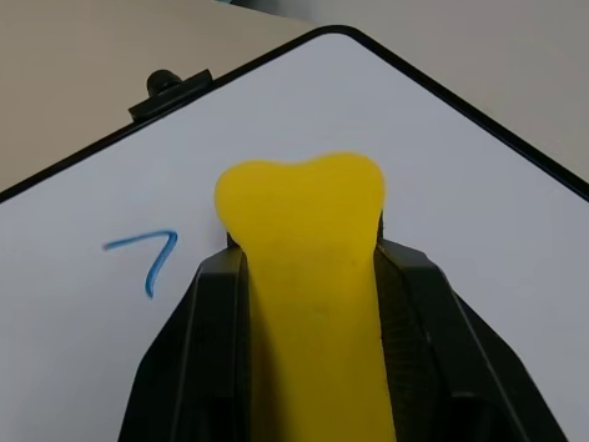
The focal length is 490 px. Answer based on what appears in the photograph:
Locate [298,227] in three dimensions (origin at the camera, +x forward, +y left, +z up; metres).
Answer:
(0.101, -0.001, -0.001)

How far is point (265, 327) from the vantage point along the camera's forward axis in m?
0.091

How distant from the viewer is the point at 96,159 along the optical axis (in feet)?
0.546

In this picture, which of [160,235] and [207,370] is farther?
[160,235]

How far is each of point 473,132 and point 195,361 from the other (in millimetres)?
119

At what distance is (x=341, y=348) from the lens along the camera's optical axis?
0.089 m

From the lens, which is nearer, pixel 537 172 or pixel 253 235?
pixel 253 235

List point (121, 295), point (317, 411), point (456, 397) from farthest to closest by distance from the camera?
point (121, 295) > point (317, 411) > point (456, 397)

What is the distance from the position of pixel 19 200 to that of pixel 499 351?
0.496 ft

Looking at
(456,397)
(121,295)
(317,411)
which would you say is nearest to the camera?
(456,397)

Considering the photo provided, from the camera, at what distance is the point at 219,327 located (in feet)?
0.236

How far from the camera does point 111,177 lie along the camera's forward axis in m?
0.161

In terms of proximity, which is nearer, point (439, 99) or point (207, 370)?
point (207, 370)

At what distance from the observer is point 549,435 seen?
0.063 meters

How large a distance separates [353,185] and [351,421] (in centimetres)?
4.7

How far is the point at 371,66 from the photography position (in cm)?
18.0

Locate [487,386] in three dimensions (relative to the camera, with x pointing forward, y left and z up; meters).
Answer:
(0.064, -0.024, -0.021)

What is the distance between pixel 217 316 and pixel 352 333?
0.091 feet

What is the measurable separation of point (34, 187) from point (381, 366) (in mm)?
131

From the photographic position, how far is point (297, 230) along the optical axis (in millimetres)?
101

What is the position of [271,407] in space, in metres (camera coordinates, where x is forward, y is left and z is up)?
(0.087, 0.004, -0.033)

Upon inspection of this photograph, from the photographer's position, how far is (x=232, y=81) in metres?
0.185
